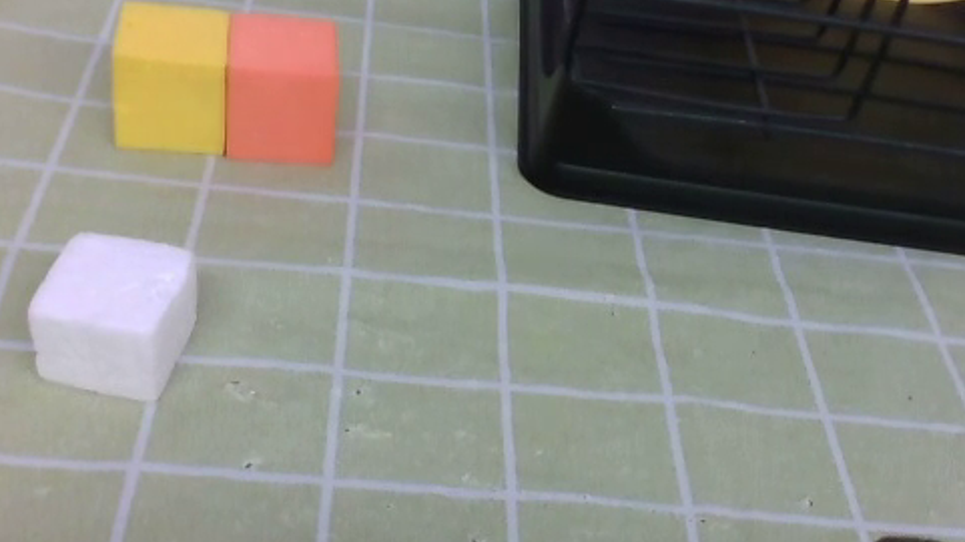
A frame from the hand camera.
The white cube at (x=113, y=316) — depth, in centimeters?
~31.9 cm.
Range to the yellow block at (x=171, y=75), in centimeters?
~39.9 cm.
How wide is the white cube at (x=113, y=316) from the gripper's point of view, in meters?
~0.043 m.
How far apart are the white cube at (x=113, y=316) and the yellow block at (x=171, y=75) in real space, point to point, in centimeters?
~11.4 cm.
